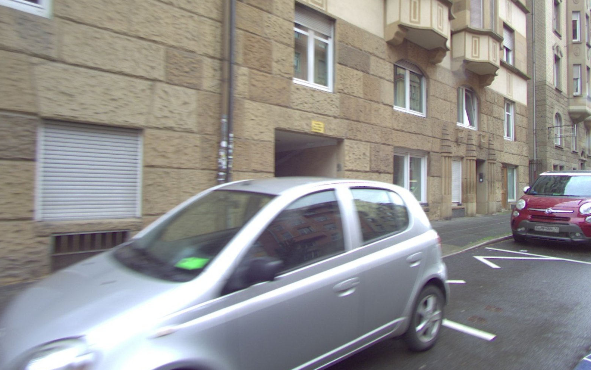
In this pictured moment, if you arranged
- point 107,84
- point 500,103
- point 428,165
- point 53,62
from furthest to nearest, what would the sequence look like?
point 500,103, point 428,165, point 107,84, point 53,62

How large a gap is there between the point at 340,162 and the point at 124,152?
16.9 ft

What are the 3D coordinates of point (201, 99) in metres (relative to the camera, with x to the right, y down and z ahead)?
(-1.69, -1.48, 6.64)

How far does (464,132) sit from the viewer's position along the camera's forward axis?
42.8ft

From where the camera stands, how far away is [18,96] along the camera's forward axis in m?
4.93

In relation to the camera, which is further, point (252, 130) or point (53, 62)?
point (252, 130)

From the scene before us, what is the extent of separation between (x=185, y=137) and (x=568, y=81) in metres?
25.0

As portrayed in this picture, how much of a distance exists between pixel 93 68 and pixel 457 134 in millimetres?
11386

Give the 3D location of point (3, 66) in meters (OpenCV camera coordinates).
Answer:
(-3.83, -1.49, 4.84)

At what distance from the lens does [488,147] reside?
14662 millimetres

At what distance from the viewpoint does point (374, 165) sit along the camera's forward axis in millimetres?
9873

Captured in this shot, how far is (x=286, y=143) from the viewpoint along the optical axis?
35.5ft

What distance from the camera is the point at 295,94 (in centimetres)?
809

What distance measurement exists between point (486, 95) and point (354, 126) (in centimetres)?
827

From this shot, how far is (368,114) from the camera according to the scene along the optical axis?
975 centimetres

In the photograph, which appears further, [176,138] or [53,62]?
[176,138]

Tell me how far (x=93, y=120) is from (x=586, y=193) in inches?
379

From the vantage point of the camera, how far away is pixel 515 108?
55.4 feet

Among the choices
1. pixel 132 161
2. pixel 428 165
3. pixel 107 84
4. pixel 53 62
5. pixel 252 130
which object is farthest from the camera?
pixel 428 165

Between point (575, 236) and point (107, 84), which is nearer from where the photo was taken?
point (107, 84)

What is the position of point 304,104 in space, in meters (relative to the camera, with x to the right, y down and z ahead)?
(0.21, -1.74, 8.26)

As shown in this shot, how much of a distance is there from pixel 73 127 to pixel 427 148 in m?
9.67

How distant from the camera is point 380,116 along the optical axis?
1009 cm
